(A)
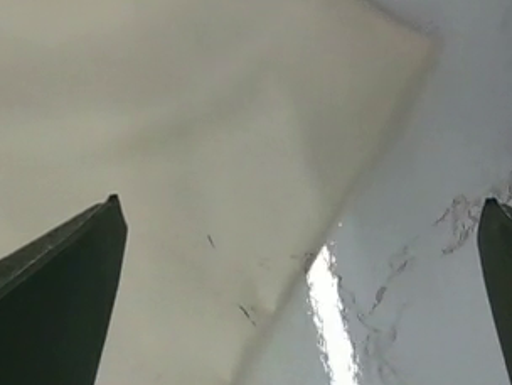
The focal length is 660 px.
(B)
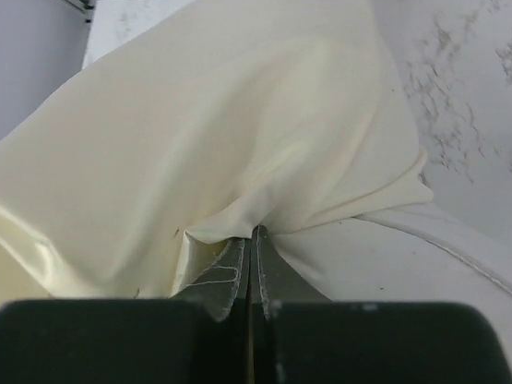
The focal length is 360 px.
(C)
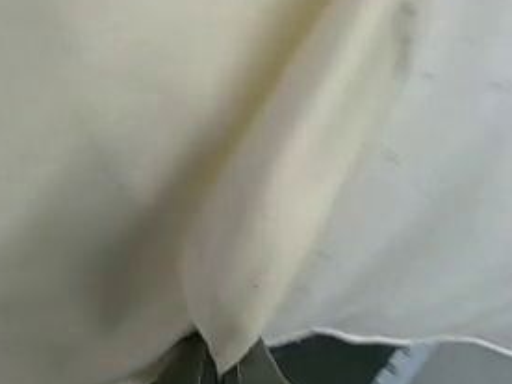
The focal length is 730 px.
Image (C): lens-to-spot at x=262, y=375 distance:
109 millimeters
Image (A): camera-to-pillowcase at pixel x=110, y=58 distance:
215 millimeters
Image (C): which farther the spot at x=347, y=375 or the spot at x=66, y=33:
The spot at x=347, y=375
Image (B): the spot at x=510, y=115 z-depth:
416 millimeters
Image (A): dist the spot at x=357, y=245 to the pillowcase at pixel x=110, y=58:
100 millimeters
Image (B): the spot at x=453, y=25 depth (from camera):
448 millimeters
